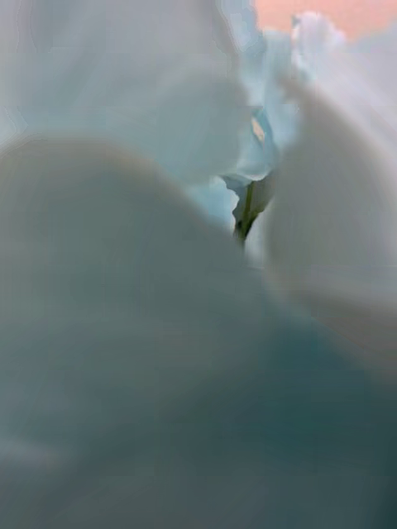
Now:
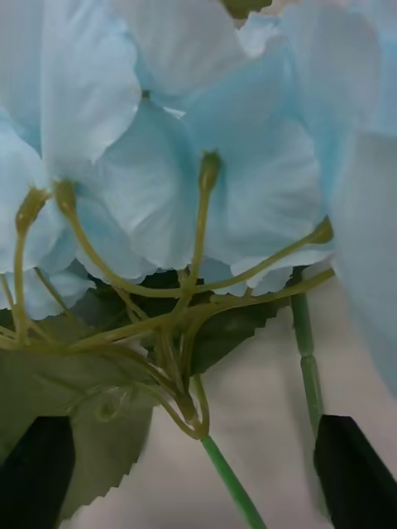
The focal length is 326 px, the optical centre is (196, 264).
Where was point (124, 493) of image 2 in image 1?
out of view
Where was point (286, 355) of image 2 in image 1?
out of view
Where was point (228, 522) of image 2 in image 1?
out of view
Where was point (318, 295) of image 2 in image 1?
out of view
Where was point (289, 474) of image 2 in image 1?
out of view
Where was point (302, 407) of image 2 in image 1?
out of view
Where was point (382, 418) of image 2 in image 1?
out of view
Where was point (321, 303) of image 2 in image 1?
out of view
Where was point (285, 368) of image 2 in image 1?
out of view
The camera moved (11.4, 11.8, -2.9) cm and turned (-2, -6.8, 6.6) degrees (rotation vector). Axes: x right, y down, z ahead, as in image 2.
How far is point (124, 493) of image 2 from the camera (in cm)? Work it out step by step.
Match in image 1: out of view, so can't triangulate
Depth: about 12.8 cm
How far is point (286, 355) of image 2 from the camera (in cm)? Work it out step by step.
Match in image 1: out of view, so can't triangulate
Depth: about 12.4 cm
